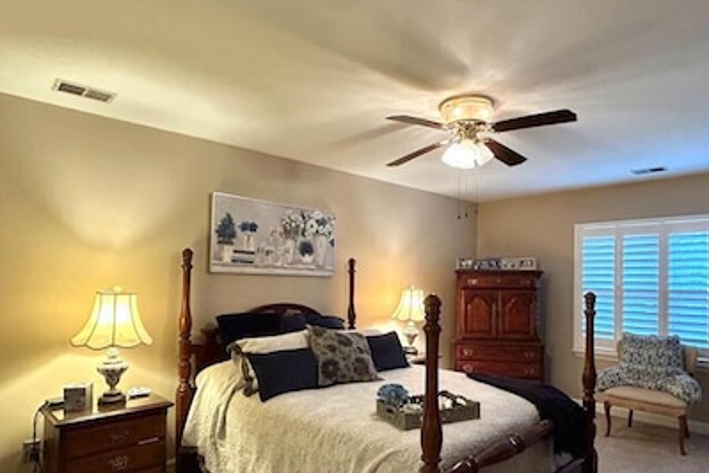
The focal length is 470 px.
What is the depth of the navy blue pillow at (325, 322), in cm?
410.4
